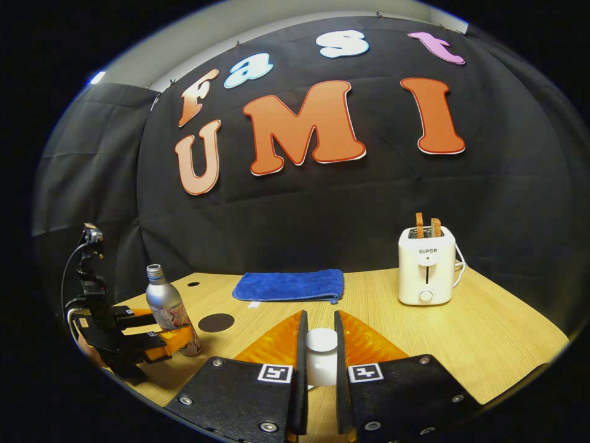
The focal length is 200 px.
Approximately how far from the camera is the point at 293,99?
513 millimetres

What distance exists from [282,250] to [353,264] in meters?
0.236

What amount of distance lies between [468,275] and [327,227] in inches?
17.25

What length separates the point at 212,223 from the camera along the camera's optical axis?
2.346 feet

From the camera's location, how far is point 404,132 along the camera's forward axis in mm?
421

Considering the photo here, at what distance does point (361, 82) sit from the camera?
16.61 inches

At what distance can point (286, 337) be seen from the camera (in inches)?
4.02

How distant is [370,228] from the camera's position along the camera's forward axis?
20.74 inches

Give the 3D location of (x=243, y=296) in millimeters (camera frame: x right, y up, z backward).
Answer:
(-151, -237, -501)

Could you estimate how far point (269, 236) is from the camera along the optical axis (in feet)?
2.110

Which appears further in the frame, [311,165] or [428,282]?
[311,165]

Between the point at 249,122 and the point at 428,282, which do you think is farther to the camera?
the point at 249,122

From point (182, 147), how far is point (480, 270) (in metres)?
1.261

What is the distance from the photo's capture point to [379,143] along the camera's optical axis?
1.505 ft

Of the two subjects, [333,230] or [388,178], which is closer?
[388,178]

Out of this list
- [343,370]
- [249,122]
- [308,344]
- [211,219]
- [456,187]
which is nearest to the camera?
[343,370]

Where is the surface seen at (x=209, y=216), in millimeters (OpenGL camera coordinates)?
(-333, 25, -713)

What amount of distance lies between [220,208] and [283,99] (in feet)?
1.582

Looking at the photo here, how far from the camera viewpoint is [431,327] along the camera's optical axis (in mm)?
225

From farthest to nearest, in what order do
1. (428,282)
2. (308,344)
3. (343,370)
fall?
(428,282), (308,344), (343,370)

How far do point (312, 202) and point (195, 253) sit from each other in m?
0.590

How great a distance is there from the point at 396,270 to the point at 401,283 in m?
0.206

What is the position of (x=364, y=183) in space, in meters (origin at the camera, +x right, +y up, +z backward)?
(0.187, 0.121, -0.503)
